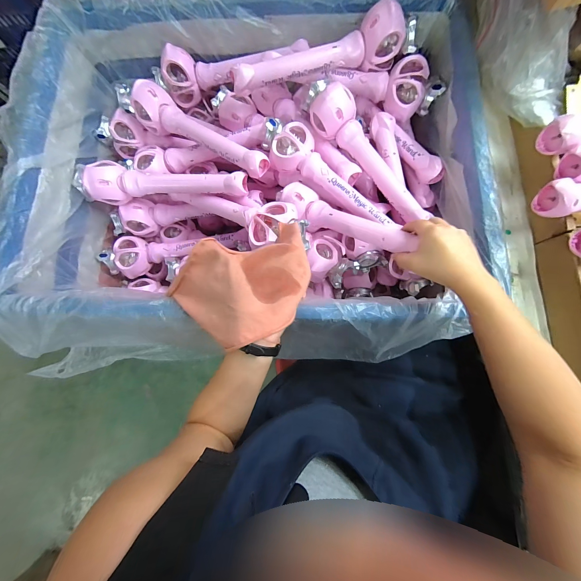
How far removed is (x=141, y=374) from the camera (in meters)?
1.08

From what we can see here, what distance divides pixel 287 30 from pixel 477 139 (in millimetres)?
442

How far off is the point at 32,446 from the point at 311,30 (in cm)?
170.1

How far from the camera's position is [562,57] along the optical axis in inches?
14.38

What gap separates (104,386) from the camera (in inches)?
42.18

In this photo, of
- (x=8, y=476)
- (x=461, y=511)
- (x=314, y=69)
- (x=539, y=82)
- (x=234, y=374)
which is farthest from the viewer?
(x=8, y=476)

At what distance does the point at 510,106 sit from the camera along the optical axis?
40.4cm

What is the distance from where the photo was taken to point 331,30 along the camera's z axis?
514 millimetres

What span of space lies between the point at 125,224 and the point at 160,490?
584 mm

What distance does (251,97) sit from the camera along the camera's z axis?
57.9 centimetres

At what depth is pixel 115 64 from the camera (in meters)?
0.59

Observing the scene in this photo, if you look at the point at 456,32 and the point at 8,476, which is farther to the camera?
the point at 8,476

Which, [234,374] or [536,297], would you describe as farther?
[536,297]

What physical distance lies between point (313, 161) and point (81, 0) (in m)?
0.55

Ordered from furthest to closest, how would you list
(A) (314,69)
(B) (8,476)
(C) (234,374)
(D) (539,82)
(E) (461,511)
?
(B) (8,476), (A) (314,69), (E) (461,511), (D) (539,82), (C) (234,374)

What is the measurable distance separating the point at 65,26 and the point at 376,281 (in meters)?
0.84

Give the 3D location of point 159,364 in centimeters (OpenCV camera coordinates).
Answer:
(-60.7, 34.3, 115.5)

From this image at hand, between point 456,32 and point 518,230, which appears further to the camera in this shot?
point 456,32

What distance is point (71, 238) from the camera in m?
0.52

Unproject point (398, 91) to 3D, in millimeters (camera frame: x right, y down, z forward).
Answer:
(220, -405, 509)

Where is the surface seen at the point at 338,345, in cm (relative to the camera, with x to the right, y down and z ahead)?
(8.1, 9.2, 41.6)

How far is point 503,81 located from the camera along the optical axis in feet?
1.31

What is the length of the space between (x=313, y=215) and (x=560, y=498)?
0.47 m
